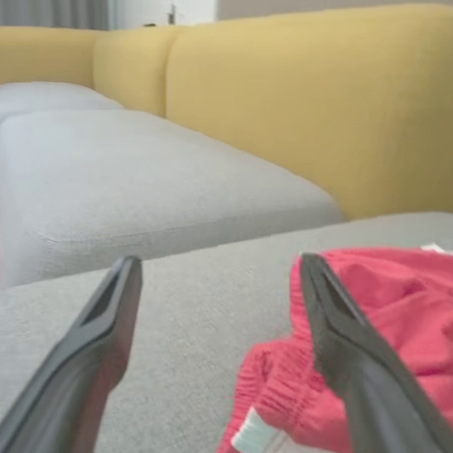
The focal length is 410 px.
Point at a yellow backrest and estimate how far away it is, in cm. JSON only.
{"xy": [355, 94], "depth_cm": 75.4}
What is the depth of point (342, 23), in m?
0.801
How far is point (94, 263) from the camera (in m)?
0.529
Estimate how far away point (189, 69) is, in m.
1.360
